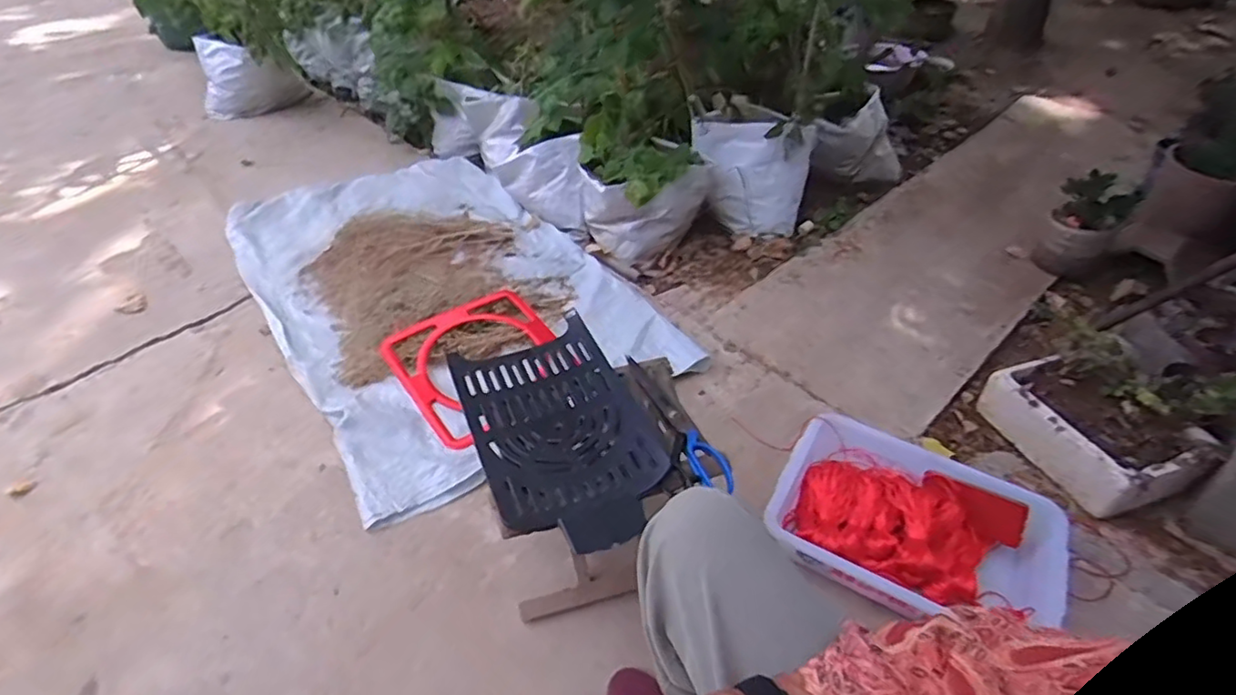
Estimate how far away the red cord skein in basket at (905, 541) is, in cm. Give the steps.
Edges: (806, 469), (1017, 546)
Real size ≈ 37.0 cm
Size in the image = √((1017 − 806)² + (546 − 469)²) = 225 px
Focal length ≈ 620 px
Depth = focal length × real size / size in the image = 620 × 37.0 / 225 = 102.0 cm
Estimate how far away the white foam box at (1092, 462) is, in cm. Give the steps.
Edges: (985, 382), (1191, 484)
Real size ≈ 42.9 cm
Size in the image = √((1191 − 985)² + (484 − 382)²) = 230 px
Depth = focal length × real size / size in the image = 620 × 42.9 / 230 = 115.6 cm
